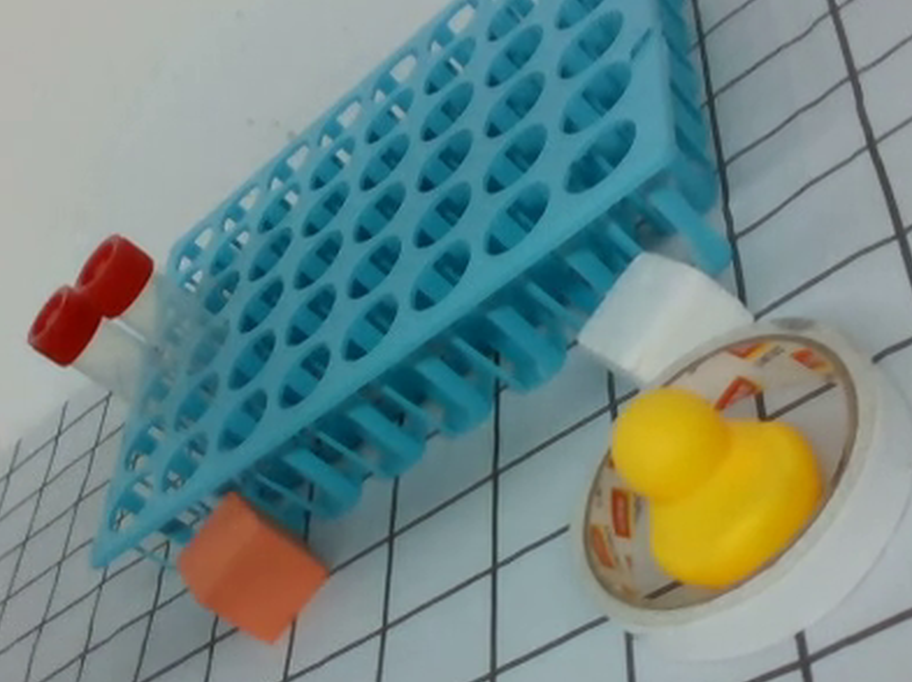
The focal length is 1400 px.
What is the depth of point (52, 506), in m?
0.713
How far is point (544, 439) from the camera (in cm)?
44.2
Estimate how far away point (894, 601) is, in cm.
31.6
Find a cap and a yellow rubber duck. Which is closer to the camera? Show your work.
Cap: at (117, 270), depth: about 52.1 cm
Yellow rubber duck: at (732, 488), depth: about 33.4 cm
Depths: 33.4 < 52.1
Closer to the camera: yellow rubber duck
